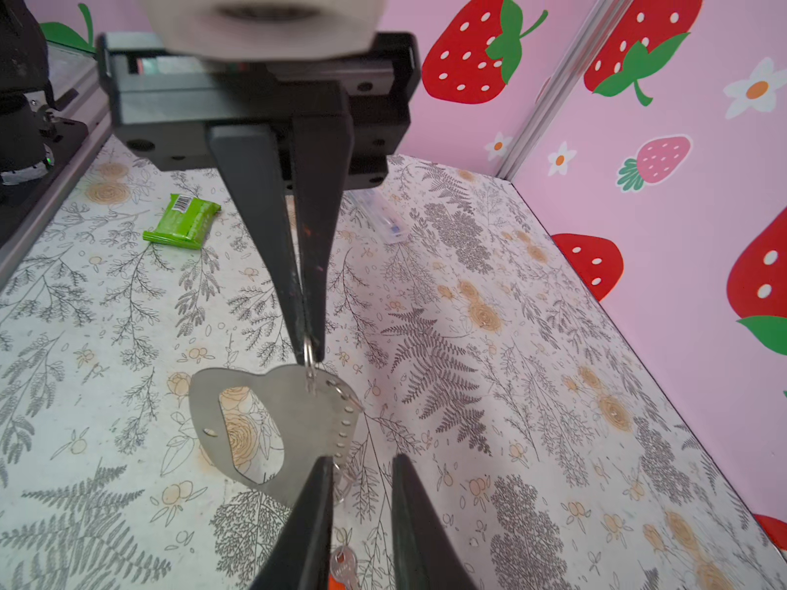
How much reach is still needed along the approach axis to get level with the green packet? 27.7 centimeters
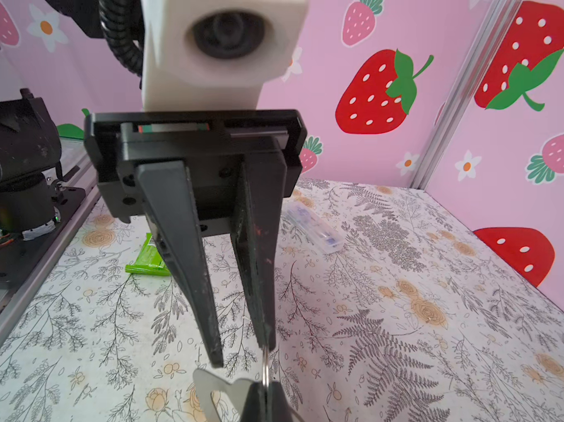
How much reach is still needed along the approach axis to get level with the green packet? 23.0 centimeters
